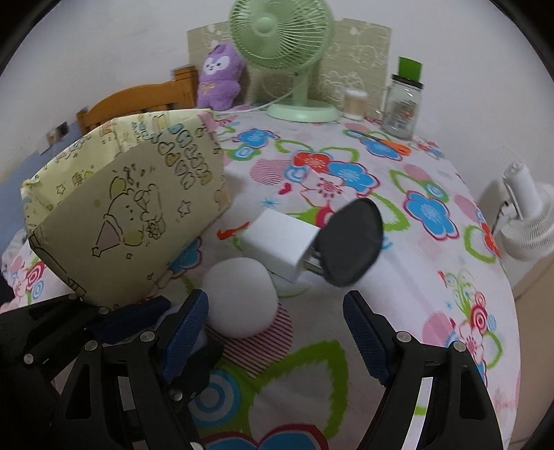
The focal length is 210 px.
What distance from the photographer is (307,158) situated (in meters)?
0.281

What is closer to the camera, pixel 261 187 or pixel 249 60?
pixel 261 187

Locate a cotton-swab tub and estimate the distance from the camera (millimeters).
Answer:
(354, 101), 410 millimeters

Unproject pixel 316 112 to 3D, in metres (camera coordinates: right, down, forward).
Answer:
(0.090, -0.270, 0.400)

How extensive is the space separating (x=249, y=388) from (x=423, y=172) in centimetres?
36.6

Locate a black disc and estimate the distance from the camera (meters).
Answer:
(353, 242), 0.145 meters

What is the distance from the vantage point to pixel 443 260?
16.0 centimetres

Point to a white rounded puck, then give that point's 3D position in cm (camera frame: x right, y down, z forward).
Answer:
(242, 297), at (-2.0, 3.7, 12.5)

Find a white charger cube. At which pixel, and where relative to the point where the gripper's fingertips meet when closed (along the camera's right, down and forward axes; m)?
[281,242], offset (0.003, -0.033, 0.017)

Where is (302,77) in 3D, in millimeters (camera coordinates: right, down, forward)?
(60, -354, 375)

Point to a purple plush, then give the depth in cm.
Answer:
(220, 79), 43.9 cm

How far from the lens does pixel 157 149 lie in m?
0.108

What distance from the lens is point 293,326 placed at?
0.428 ft

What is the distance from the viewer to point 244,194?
0.733 ft

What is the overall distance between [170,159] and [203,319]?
0.101m

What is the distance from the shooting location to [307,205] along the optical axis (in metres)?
0.210

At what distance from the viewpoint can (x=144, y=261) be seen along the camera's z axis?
0.417ft

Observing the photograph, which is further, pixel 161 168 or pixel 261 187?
pixel 261 187

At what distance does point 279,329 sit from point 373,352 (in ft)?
0.225

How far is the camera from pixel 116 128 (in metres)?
0.198

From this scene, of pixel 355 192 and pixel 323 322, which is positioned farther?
pixel 355 192

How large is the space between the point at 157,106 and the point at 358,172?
77.0 cm

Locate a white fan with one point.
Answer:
(529, 221)
